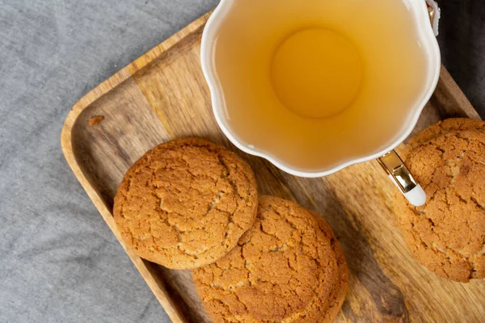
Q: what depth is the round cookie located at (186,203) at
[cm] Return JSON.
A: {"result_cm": 31.0}
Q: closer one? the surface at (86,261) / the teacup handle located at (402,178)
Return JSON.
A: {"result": "teacup handle located at (402,178)"}
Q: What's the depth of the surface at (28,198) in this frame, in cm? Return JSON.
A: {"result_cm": 35.4}
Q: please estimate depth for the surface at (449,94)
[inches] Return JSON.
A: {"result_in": 12.7}
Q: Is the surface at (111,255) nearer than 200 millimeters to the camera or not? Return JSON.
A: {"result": false}
